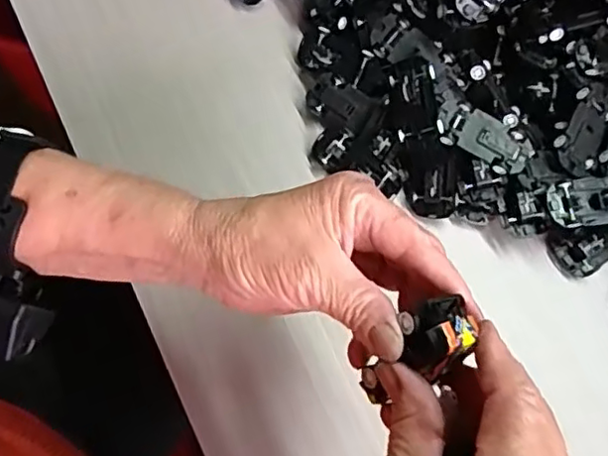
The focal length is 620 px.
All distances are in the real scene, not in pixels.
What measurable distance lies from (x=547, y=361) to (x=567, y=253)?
0.233ft

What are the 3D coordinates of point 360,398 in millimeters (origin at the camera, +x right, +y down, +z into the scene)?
(33, 99, 377)

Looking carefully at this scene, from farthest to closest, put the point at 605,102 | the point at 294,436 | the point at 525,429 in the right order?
the point at 605,102 > the point at 294,436 > the point at 525,429

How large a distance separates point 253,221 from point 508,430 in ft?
0.426

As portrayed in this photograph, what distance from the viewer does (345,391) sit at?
1.239 feet

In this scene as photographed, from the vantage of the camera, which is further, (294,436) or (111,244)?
(294,436)

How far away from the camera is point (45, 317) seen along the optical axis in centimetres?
33.2

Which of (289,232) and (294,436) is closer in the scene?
(289,232)

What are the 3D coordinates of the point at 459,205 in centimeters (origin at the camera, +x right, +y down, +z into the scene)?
(10.4, -1.7, 41.6)

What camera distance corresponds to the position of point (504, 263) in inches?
16.55

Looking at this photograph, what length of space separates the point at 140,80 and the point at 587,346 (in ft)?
1.189

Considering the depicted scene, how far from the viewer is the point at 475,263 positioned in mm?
419

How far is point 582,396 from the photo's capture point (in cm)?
40.1

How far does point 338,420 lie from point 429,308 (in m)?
0.144

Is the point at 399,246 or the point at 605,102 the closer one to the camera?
the point at 399,246

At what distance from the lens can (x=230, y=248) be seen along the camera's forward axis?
10.77 inches

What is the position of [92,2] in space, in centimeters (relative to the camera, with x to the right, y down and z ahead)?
(-16.4, -17.6, 46.4)

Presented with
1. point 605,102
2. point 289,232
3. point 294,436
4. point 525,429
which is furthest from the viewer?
point 605,102

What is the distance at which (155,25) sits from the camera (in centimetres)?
46.0

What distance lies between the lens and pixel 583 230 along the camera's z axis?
0.410m

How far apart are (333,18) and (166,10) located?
0.131 m

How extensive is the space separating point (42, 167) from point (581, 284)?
338mm

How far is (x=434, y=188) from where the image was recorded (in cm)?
40.7
